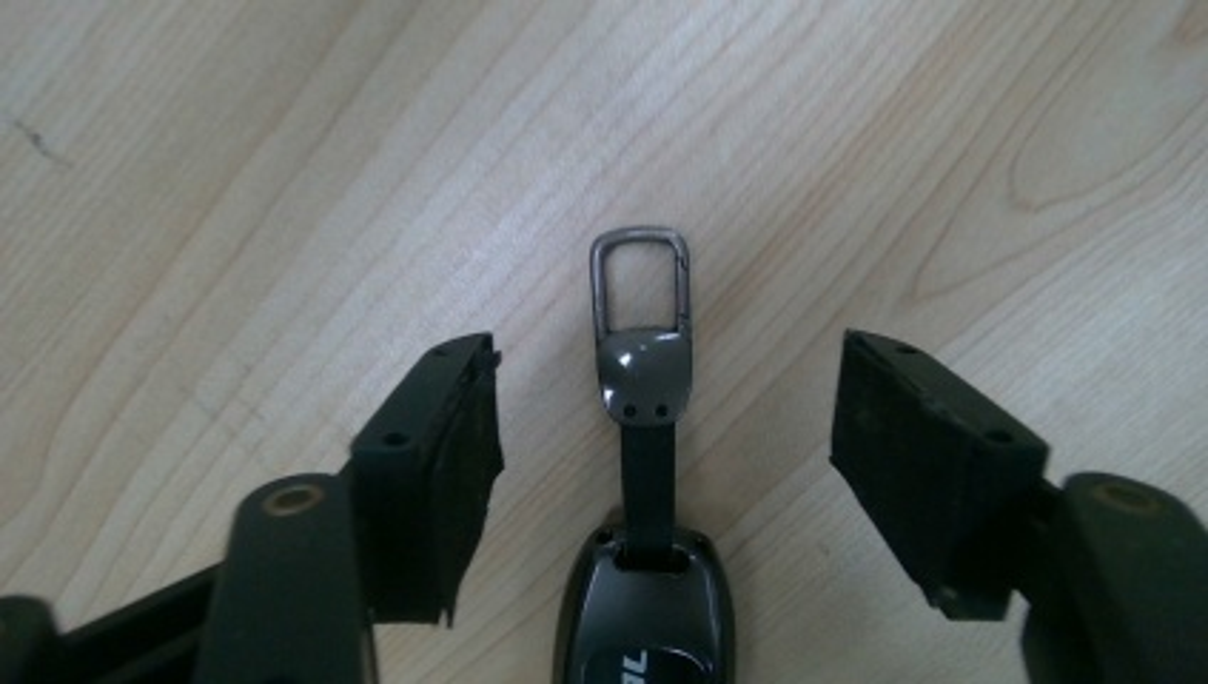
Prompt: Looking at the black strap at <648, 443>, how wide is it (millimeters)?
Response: 11 mm

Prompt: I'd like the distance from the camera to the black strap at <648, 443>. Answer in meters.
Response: 0.14 m

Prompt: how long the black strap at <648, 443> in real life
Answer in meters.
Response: 0.03 m

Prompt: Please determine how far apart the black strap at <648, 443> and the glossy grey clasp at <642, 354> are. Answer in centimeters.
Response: 2 cm

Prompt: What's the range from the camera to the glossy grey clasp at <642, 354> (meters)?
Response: 0.13 m

